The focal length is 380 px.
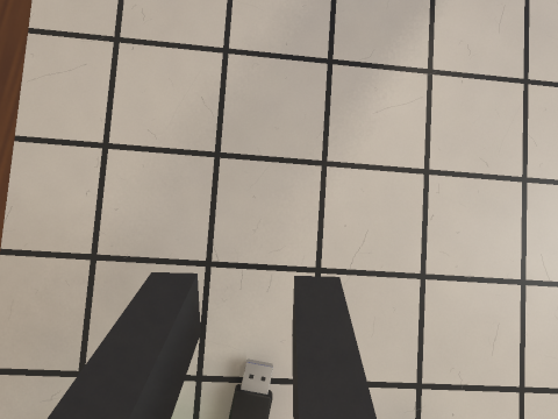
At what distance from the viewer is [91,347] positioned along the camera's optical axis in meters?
0.167

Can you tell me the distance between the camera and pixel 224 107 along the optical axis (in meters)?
0.178

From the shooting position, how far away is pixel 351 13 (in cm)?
18.5

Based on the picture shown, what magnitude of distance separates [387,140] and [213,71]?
0.294 feet

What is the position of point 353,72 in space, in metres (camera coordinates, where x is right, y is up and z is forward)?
(0.037, 0.067, 0.183)

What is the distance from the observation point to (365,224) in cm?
17.7

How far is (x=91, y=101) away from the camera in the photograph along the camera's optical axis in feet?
0.574

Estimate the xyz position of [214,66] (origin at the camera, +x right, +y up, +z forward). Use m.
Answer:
(-0.030, 0.068, 0.179)

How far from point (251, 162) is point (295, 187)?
24mm

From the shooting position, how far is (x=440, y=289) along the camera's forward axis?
177 mm

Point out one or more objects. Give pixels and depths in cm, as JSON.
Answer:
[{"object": "USB stick", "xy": [254, 392], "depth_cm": 16.2}]

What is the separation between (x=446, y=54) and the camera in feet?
0.610

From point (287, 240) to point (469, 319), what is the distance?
95mm

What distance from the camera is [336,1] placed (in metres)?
0.185

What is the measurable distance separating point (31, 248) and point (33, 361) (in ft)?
0.159
